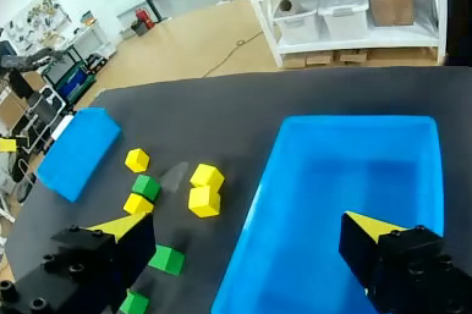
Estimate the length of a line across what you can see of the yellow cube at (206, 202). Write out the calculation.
True size ≈ 4.0 cm
Edge pixels: (188, 202), (219, 202)
Size in pixels = 219 − 188 = 31 px
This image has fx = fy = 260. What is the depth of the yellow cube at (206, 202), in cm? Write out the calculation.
Distance = focal length × true size / size in pixels = 260 × 4.0 / 31 = 33.5 cm
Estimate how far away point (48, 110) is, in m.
2.204
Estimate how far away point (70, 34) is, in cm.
363.8
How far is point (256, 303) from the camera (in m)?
0.227
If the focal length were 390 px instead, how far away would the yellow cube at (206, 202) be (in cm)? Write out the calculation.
Distance = focal length × true size / size in pixels = 390 × 4.0 / 31 = 50.3 cm
